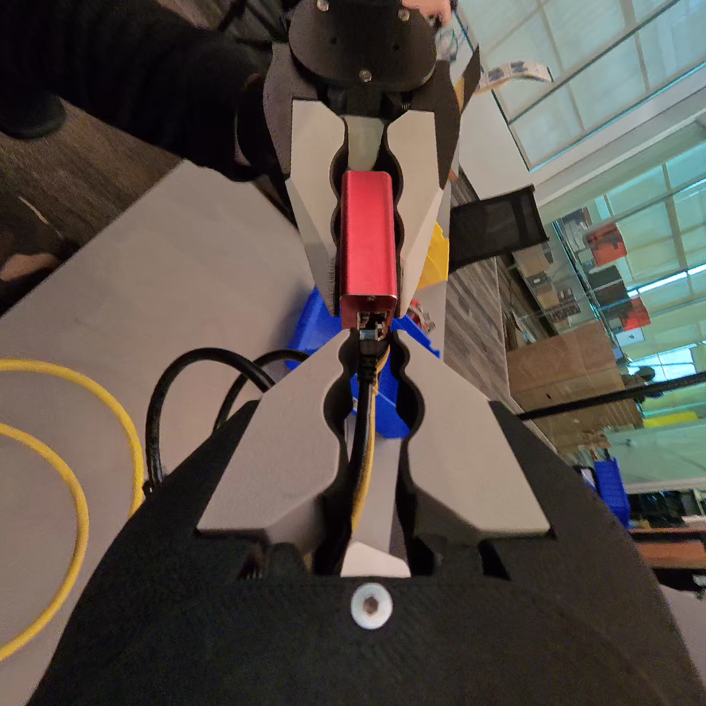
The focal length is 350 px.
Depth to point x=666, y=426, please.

~3.96 m

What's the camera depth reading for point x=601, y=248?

~4.71 m

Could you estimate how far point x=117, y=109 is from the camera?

~0.29 m

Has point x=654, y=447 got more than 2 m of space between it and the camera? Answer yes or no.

yes

